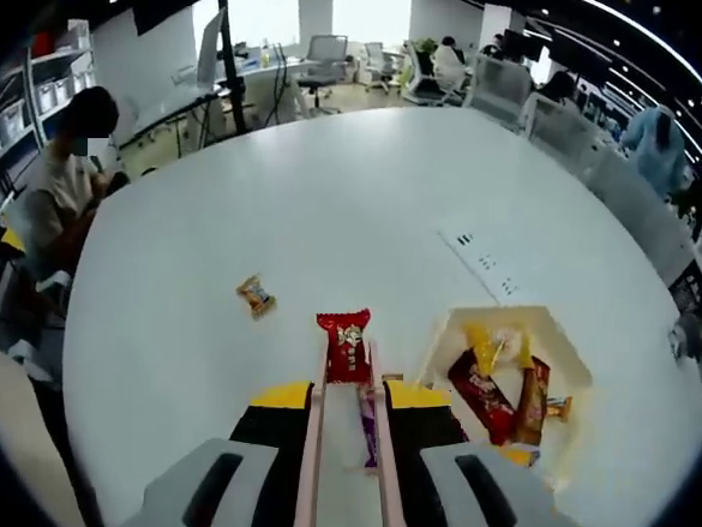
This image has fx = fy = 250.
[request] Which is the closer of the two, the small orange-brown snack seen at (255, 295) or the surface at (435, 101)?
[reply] The small orange-brown snack seen at (255, 295)
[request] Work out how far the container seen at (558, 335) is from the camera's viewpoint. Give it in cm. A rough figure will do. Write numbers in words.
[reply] Nineteen centimetres
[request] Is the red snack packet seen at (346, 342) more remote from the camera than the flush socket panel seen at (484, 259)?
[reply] No
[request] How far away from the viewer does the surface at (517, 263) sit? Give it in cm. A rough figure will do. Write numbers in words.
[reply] Twenty-eight centimetres
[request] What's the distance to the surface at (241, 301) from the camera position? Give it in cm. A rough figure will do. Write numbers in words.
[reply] Twenty-four centimetres
